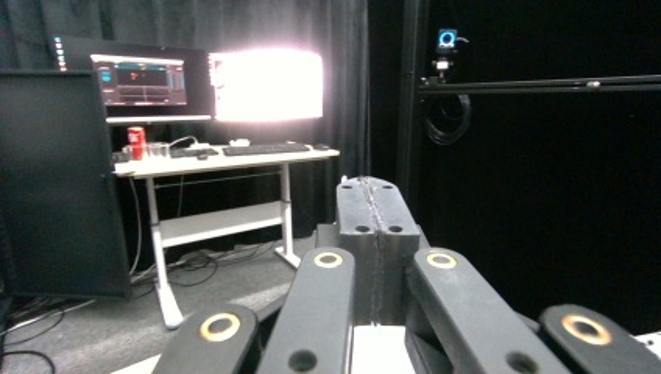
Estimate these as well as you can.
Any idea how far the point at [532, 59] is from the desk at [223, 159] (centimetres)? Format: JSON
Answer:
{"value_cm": 126}
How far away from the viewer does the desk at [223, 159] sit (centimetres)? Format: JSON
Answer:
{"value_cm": 150}
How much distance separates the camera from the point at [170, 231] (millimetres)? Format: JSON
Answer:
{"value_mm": 1741}
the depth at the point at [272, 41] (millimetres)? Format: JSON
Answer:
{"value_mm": 2009}
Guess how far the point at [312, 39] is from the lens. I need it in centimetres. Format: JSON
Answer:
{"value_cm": 216}
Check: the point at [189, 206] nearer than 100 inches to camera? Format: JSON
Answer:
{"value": true}
